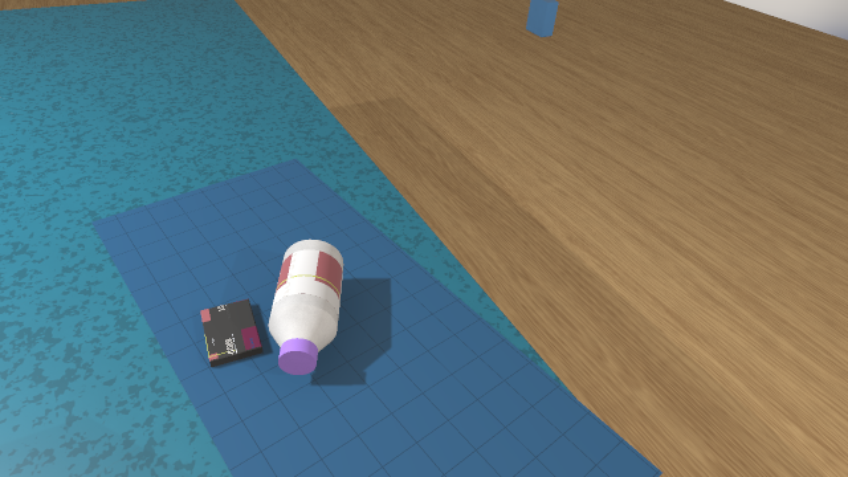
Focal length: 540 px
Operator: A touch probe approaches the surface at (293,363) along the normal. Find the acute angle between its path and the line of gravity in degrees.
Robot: 90
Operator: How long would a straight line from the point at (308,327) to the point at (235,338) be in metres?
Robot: 0.080
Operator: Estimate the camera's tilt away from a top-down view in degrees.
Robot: 52
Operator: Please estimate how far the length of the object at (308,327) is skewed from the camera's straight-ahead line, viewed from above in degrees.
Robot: 6
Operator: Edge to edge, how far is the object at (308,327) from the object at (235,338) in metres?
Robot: 0.013
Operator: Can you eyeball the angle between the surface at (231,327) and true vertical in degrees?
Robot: 90
